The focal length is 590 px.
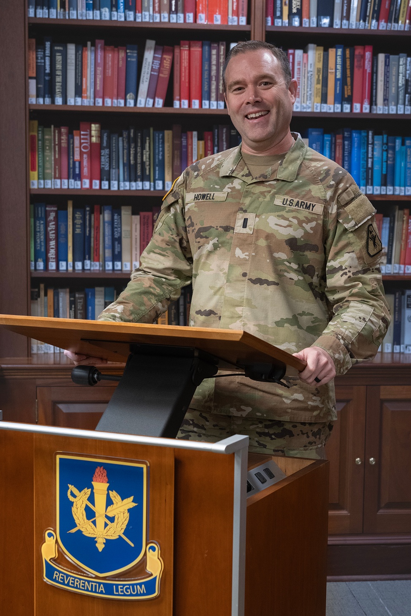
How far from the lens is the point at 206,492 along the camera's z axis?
829 millimetres

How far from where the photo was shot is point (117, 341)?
982 millimetres

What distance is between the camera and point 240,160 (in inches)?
58.7

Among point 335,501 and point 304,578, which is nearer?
point 304,578

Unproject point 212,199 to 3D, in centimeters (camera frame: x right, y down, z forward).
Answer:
(2, -27, 147)

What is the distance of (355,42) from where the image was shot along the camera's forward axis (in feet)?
8.59

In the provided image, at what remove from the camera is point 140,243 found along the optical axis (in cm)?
255

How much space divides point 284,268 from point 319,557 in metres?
0.62

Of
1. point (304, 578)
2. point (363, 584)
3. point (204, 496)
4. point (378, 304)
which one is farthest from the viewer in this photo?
point (363, 584)

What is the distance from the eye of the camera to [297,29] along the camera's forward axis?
2419 mm

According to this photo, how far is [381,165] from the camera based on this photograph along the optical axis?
2.56 metres

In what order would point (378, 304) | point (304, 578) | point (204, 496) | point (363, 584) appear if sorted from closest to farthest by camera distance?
point (204, 496)
point (304, 578)
point (378, 304)
point (363, 584)

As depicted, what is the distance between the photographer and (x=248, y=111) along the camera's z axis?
55.6 inches

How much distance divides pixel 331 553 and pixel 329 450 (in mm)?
421

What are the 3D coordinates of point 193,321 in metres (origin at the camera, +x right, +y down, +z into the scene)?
(-0.03, 0.03, 1.47)

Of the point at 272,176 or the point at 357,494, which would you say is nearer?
the point at 272,176

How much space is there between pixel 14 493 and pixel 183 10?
2.13 metres

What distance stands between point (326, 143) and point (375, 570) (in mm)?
1794

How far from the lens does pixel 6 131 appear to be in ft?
7.68

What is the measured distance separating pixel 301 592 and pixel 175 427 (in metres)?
0.41

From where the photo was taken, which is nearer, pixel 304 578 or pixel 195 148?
pixel 304 578

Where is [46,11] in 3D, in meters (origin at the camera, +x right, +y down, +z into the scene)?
(-0.63, -1.18, 2.36)

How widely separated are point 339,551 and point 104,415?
5.76ft
